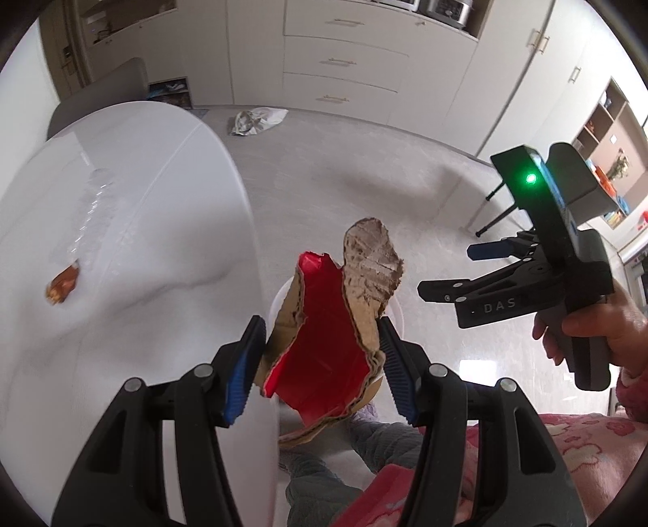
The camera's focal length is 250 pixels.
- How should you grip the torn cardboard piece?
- Gently, by its sides, without crushing it.
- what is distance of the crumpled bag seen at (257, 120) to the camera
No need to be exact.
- The depth is 1.4 meters.
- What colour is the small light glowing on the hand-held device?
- The small light is green.
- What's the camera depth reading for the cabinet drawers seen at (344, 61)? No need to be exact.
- 1.2 meters from the camera.
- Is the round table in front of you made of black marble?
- No, its top is white.
